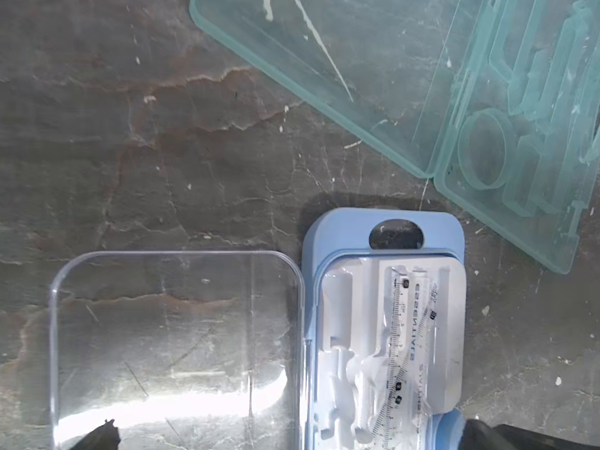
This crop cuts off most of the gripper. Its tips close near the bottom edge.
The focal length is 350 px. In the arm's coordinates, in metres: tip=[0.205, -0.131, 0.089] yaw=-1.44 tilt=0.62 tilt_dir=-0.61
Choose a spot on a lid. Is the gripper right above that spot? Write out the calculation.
Lid: at (461, 56)
Going straight down, the gripper lands at: (219, 362)
Offset right in the image ≈ 0.150 m
Offset up in the image ≈ 0.158 m
Image right, in the arm's axes = (cos(yaw), sin(yaw)) = (cos(-1.44), sin(-1.44)) = (0.130, -0.991)
Image up, in the arm's axes = (-sin(yaw), cos(yaw)) = (0.991, 0.130)
Move = offset right × image right + offset up × image up = 0.150 × (0.130, -0.991) + 0.158 × (0.991, 0.130) = (0.176, -0.128) m
Goal = tip + move = (0.205, -0.131) + (0.176, -0.128) = (0.381, -0.259) m
Distance to move = √(0.176² + (-0.128)²) = 0.218 m
Lined up (within 0.02 m)? 0.218 ≥ 0.02, so no
